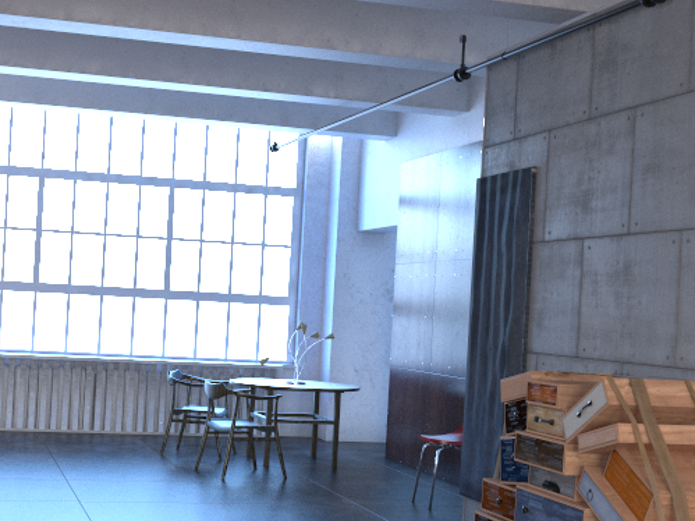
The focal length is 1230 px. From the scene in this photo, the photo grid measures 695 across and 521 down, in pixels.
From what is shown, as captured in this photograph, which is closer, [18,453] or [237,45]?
[237,45]

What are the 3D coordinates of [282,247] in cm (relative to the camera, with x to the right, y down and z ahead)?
(-80, -16, 1492)

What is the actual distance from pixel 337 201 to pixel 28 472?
561 centimetres

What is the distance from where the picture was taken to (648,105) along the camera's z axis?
674 cm

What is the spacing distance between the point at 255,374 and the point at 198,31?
6.27m

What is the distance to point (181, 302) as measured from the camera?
14531mm

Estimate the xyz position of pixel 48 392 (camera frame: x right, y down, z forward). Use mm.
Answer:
(-3381, 1486, 13706)

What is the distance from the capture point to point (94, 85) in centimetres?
1258

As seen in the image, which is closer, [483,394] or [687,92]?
[687,92]

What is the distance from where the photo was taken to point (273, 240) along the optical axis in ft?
48.9

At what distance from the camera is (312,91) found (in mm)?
11250

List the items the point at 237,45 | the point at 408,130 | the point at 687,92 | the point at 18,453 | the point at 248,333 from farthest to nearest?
the point at 248,333 → the point at 408,130 → the point at 18,453 → the point at 237,45 → the point at 687,92

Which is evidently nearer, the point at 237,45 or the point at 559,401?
the point at 559,401

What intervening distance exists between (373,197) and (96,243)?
3.26m

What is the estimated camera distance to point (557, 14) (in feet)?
26.0

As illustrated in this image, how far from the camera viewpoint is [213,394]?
36.0 ft

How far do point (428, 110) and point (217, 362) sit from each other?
431 centimetres

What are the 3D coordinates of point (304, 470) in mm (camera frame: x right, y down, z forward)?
(-412, 2002, 11714)

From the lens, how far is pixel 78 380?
13.8 m

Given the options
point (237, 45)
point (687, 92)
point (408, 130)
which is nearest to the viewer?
point (687, 92)

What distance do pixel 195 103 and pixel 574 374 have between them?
747 cm

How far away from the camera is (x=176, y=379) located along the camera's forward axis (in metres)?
12.2

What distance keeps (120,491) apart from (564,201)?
4.38 meters
